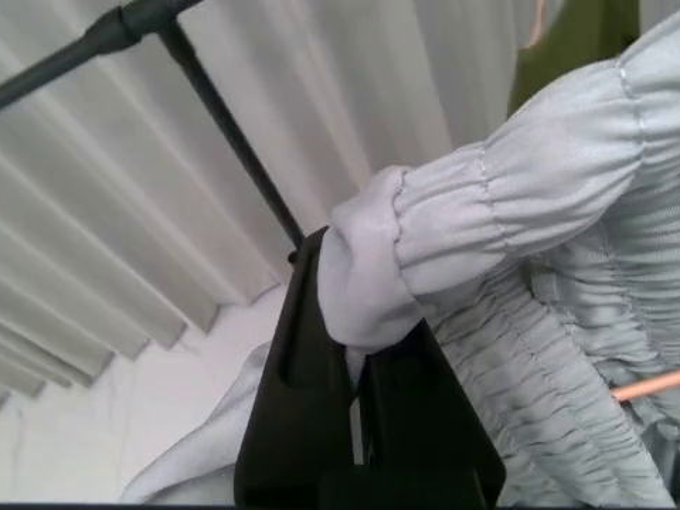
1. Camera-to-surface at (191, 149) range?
approximately 1.17m
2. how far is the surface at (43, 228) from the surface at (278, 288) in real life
approximately 0.77m
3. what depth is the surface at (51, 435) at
approximately 1.57m
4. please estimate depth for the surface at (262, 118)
approximately 1.17m
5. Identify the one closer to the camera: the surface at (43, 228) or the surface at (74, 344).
the surface at (43, 228)
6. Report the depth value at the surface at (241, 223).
approximately 1.36m
